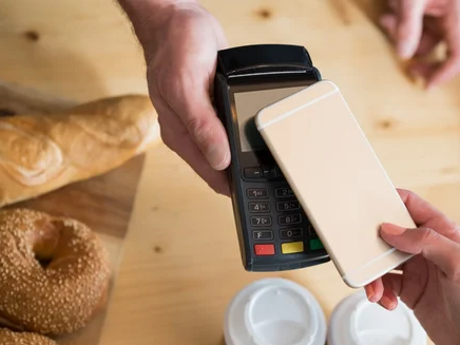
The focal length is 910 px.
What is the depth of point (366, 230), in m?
0.643
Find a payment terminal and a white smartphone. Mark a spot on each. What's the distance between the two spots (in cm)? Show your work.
Payment terminal: at (254, 160), depth ~ 67.5 cm
White smartphone: at (336, 179), depth ~ 65.0 cm
Gap across the image ~ 6.1 cm
Depth gap = 67.5 - 65.0 = 2.5 cm
Straight-line distance = sqrt(gap across the image**2 + depth gap**2) = sqrt(6.1**2 + 2.5**2) = 6.6 cm
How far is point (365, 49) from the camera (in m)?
0.950
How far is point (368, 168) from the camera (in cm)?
65.9
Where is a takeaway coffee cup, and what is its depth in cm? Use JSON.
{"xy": [270, 334], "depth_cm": 71.2}
